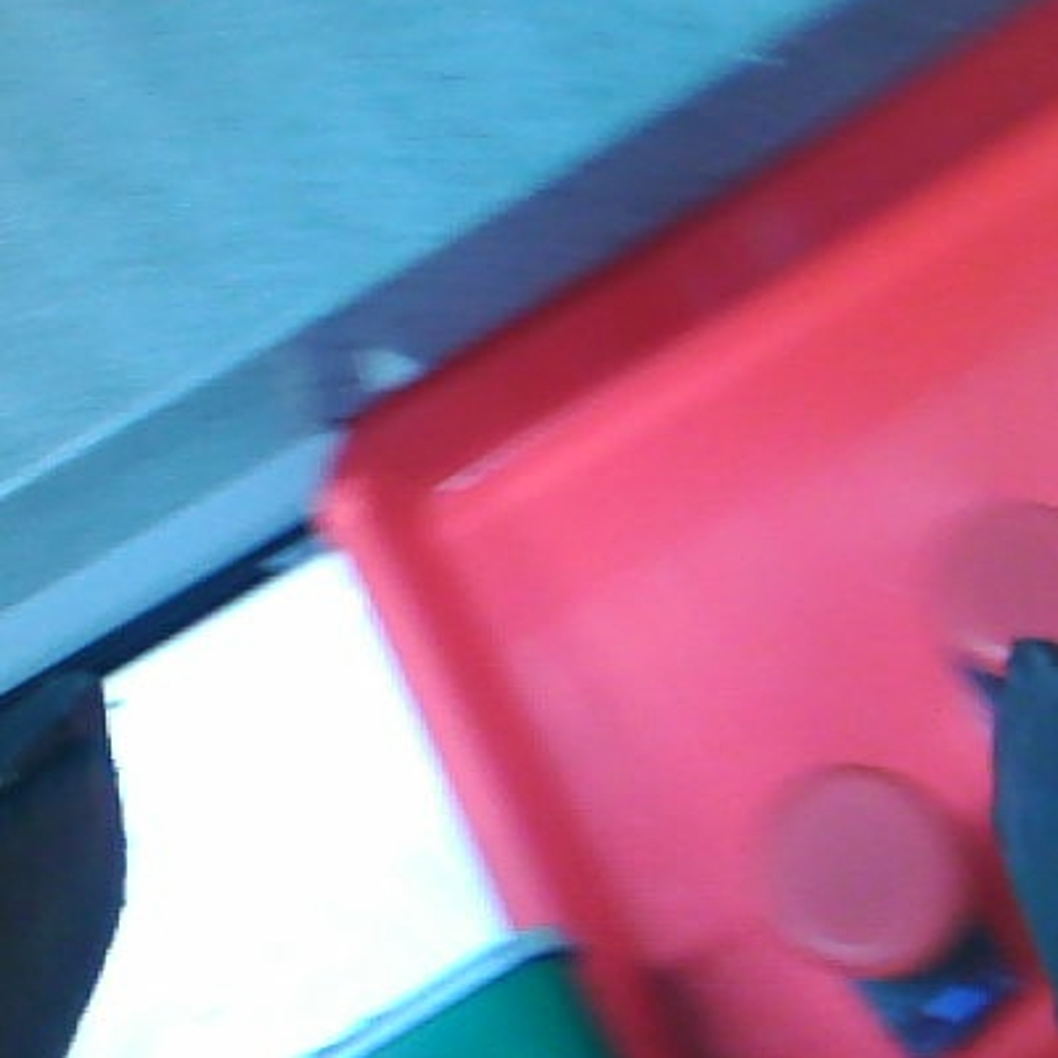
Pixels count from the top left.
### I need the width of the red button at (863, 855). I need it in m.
0.034 meters or so.

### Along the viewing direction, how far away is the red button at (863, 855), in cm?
Maybe 23.8 centimeters.

